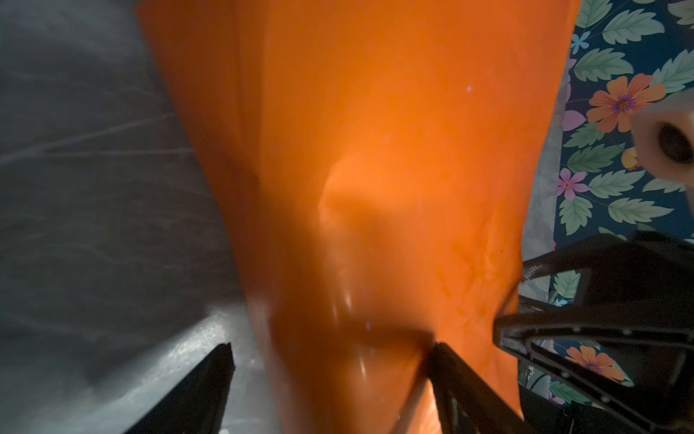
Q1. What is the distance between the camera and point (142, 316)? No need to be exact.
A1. Looks like 4 in.

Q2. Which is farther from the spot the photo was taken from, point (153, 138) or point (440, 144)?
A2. Point (153, 138), it's more distant.

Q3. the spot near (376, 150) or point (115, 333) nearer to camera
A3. The spot near (376, 150), it seems.

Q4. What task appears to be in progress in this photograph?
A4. Handling a glossy orange item

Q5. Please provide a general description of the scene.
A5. A large, glossy orange item fills the middle of the view, with dark gripper fingers at the bottom edge. A grey surface lies to the left, and a dark floral-patterned surface is visible on the right. A black object and a pale, rounded object with a dark opening are also at the right side.

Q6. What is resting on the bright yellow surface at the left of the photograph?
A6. The surface at the left is grey rather than bright yellow.

